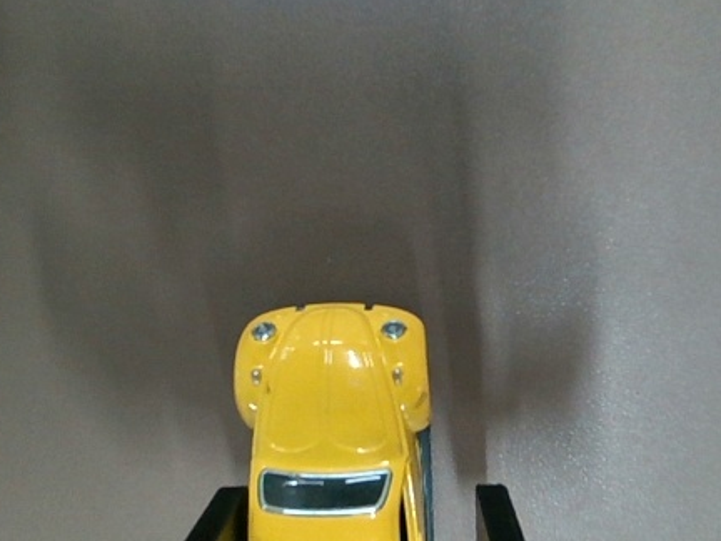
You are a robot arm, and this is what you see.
Tell me how far into the scene the car at pixel 332,506 sits, measured from the camera. Report lengths in inches. Format: JSON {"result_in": 5}
Measure pixel 389,329 to pixel 411,455, straight line. Report lengths in inches. Format: JSON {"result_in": 1}
Determine whether pixel 411,455 is positioned farther from the camera than pixel 234,80. Format: JSON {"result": false}
